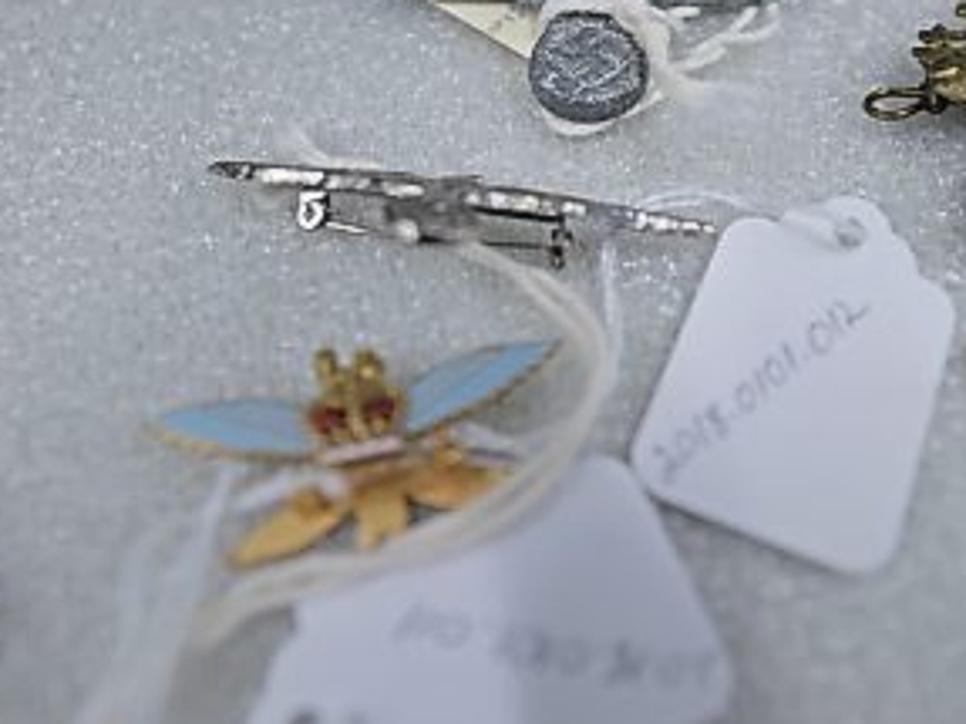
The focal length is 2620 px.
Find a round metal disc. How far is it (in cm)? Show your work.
Position in the image: (587, 69)
Edges: (533, 52), (644, 85)
Apparent size = sqrt((644 - 533)^2 + (85 - 52)^2) = 116 px
True size: about 1.5 cm
Distance from the camera = focal length * true size / apparent size = 2620 * 1.5 / 116 = 33.9 cm
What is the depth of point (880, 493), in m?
0.308
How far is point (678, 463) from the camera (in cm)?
30.9
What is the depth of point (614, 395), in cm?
31.8
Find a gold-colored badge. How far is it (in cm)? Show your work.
Position in the image: (361, 446)
Edges: (173, 442), (550, 351)
Apparent size = sqrt((550 - 173)^2 + (442 - 351)^2) = 388 px
True size: about 4.5 cm
Distance from the camera = focal length * true size / apparent size = 2620 * 4.5 / 388 = 30.4 cm
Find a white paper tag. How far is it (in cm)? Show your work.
Position in the image: (802, 388)
Edges: (762, 540), (853, 200)
Apparent size = sqrt((853 - 762)^2 + (540 - 200)^2) = 352 px
True size: about 4.2 cm
Distance from the camera = focal length * true size / apparent size = 2620 * 4.2 / 352 = 31.3 cm
